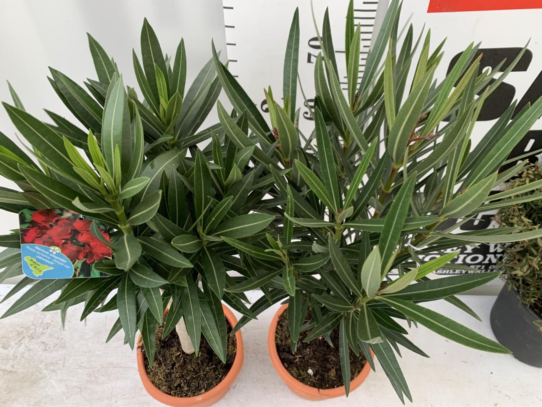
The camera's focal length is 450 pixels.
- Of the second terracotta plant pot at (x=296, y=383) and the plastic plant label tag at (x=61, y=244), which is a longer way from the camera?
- The second terracotta plant pot is the more distant one.
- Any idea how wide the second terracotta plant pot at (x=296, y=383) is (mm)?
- My estimate is 160 mm.
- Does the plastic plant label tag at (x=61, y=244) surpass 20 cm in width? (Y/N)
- N
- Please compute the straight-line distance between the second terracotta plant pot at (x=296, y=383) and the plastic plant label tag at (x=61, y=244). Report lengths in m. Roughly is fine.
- Just about 0.48 m.
